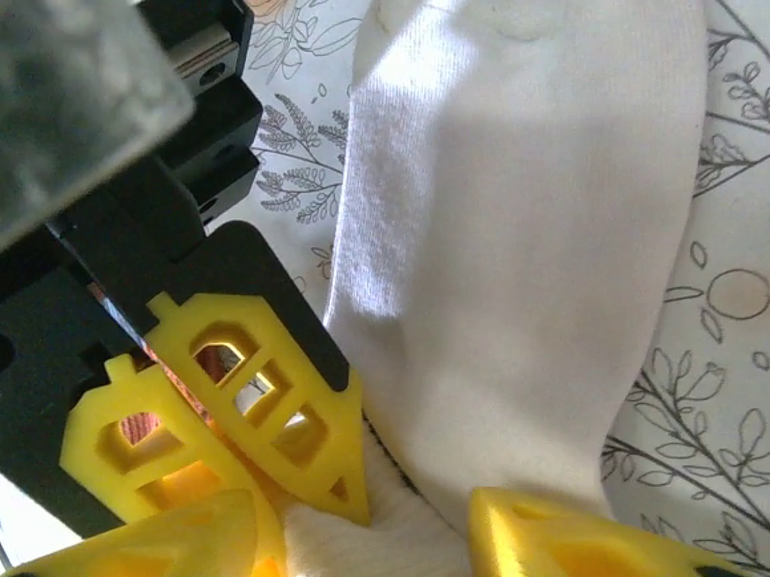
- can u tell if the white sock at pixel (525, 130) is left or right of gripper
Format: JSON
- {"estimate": "right"}
